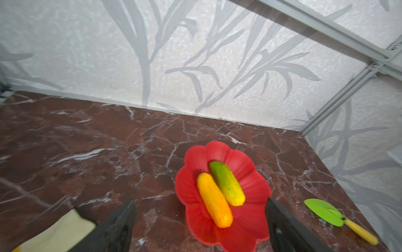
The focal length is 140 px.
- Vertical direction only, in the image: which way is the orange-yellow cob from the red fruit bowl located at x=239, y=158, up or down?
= down
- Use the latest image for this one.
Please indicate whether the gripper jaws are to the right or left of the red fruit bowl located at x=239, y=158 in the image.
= left
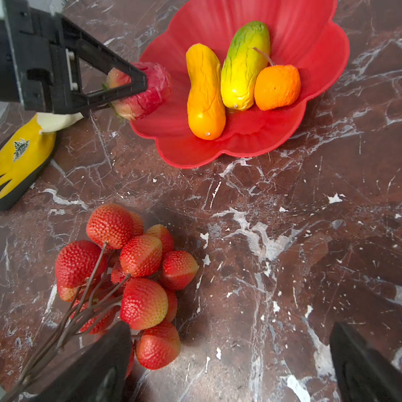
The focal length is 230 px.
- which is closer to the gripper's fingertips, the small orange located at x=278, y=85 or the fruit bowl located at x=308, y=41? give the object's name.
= small orange
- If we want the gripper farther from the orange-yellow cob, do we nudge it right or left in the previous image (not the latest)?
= left
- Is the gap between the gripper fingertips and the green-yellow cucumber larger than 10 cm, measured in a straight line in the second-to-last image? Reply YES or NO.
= YES
